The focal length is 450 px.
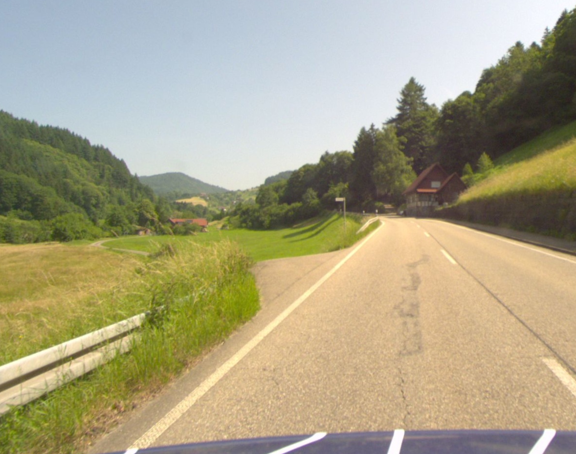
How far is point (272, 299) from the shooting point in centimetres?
899

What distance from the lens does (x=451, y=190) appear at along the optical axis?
197ft

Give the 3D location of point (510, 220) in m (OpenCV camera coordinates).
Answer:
(14.12, -0.34, 25.71)

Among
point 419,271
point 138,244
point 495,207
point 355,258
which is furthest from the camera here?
point 495,207

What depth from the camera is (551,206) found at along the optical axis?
60.2 ft

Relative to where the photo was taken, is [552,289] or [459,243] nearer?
[552,289]

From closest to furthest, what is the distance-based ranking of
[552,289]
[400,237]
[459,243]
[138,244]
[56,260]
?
[138,244] → [552,289] → [459,243] → [400,237] → [56,260]

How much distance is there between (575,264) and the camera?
10.4m

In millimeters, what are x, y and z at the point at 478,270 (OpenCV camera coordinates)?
(4919, 1149, 10618)

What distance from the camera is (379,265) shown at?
41.6 ft

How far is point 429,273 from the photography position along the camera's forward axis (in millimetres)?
10616

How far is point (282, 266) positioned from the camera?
1427cm

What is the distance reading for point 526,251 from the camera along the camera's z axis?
14.1m

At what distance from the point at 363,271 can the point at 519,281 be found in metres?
4.20

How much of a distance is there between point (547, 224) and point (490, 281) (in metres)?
12.5

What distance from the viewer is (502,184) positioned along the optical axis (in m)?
28.6

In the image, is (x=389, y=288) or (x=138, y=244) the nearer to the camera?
(x=138, y=244)

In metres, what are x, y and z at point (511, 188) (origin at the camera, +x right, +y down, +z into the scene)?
(14.30, -2.40, 25.79)

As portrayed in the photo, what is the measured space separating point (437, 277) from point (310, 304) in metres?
3.72

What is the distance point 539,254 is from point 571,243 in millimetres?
3019

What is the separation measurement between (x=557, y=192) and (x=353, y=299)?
1467 cm

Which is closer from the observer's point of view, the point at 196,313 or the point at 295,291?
the point at 196,313

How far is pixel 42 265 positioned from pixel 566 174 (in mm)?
80790
